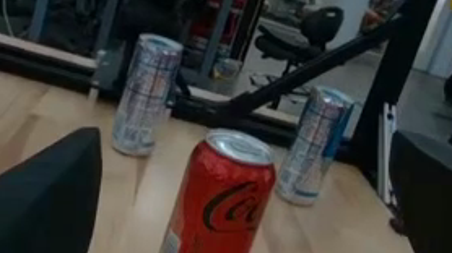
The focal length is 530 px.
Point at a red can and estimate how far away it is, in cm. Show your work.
Location: (213, 219)
Endpoints: (176, 204), (255, 230)
Size in pixels = √((255 − 176)² + (230 − 204)²) = 83 px
Real size ≈ 6.0 cm
Distance = focal length × real size / size in pixels = 530 × 6.0 / 83 = 38.3 cm
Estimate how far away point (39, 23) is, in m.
3.21
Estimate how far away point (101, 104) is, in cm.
73.9
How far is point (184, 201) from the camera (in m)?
0.38
